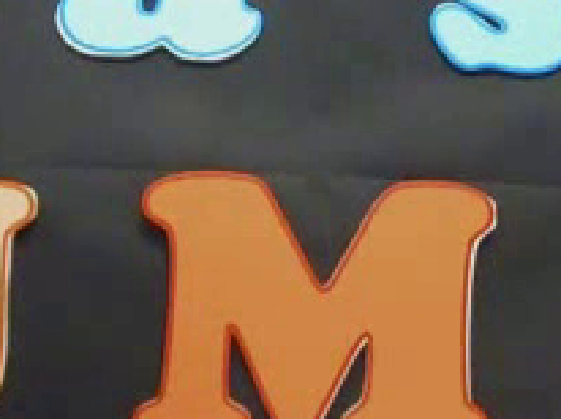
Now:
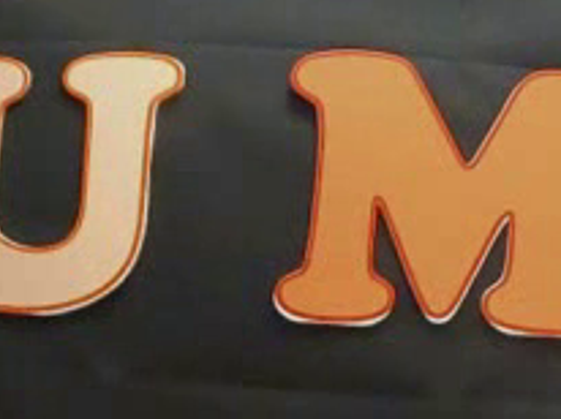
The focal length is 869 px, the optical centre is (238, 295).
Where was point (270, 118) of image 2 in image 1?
[124, 245]
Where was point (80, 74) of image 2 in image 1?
out of view
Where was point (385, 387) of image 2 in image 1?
out of view
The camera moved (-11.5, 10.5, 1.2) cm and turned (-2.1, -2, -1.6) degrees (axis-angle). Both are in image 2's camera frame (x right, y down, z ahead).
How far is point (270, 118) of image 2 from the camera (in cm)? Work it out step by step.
In image 1: (124, 245)
Lens distortion: too large to triangulate
Estimated depth ≈ 86.9 cm
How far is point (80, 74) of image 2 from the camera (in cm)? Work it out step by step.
In image 1: out of view, so can't triangulate
Estimated depth ≈ 87.0 cm
